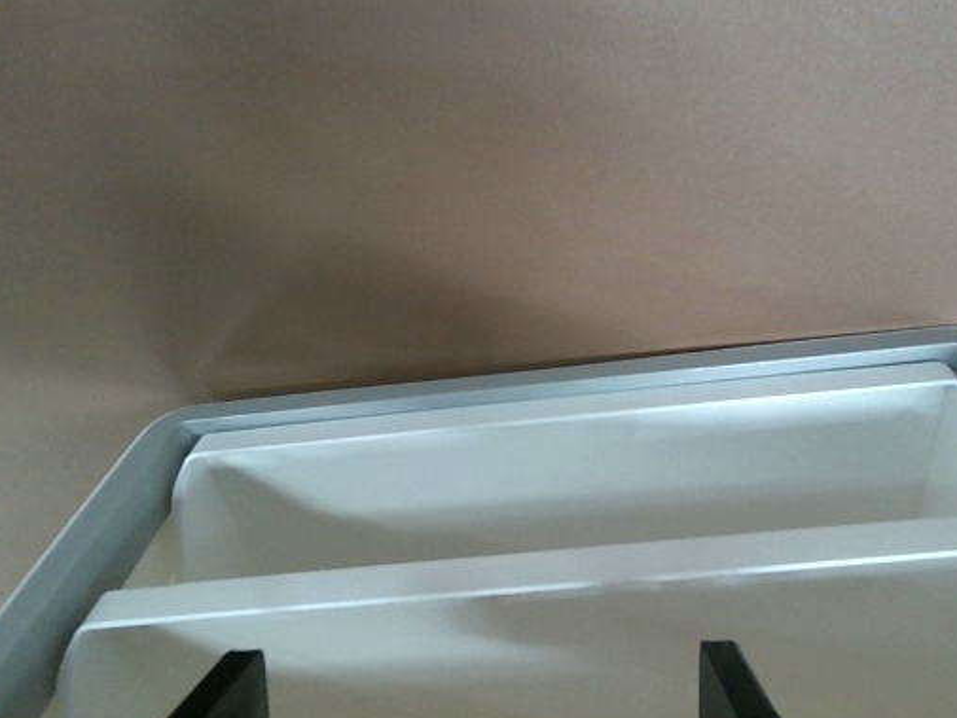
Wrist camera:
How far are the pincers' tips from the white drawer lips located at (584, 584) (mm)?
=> The white drawer lips located at (584, 584) is 28 mm away.
